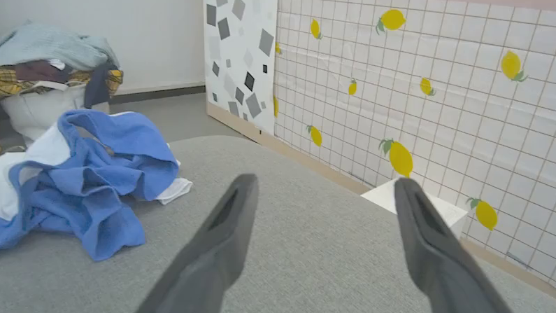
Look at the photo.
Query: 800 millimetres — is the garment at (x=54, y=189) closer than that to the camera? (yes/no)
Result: Yes
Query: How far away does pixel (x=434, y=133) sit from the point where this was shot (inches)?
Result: 33 inches
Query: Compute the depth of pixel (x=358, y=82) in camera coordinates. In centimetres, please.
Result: 99 centimetres
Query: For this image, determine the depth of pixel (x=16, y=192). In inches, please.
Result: 13 inches
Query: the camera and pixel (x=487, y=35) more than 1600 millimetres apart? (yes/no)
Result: No
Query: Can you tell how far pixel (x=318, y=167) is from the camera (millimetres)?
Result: 1213 millimetres
